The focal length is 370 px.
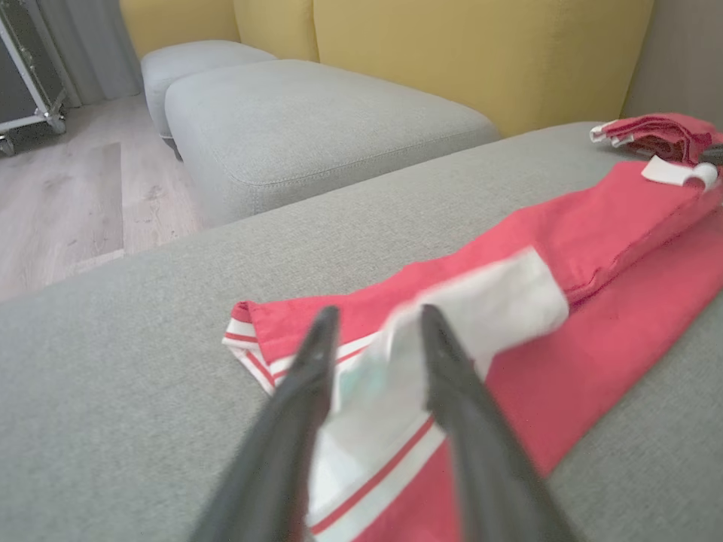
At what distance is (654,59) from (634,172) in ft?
2.11

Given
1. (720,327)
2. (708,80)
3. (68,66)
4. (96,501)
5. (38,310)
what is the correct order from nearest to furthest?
1. (96,501)
2. (720,327)
3. (38,310)
4. (708,80)
5. (68,66)

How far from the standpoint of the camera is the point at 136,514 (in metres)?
0.17

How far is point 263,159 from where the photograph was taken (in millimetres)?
607

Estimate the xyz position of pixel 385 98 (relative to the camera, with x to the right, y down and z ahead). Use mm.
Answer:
(52, -371, 800)

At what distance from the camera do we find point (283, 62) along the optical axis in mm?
1294

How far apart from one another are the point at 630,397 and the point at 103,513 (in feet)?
0.91

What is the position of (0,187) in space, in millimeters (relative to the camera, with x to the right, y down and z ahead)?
(-1556, -363, 1597)

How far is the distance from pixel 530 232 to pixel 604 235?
0.06 m

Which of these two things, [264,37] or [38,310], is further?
[264,37]

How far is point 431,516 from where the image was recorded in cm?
15.1

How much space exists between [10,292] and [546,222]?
4.168 feet

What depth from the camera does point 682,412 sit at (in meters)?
0.18

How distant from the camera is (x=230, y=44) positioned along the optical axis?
195.7 centimetres

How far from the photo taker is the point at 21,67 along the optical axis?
178.8cm

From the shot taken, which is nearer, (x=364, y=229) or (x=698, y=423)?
(x=698, y=423)

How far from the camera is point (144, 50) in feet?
7.27

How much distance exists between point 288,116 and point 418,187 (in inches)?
16.87

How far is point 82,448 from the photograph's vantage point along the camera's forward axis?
0.19 meters

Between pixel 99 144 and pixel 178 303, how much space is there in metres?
2.17

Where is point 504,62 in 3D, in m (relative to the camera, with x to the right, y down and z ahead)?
(0.285, -0.418, 0.730)

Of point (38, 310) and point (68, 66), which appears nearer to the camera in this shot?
point (38, 310)

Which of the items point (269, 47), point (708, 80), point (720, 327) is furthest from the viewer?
point (269, 47)
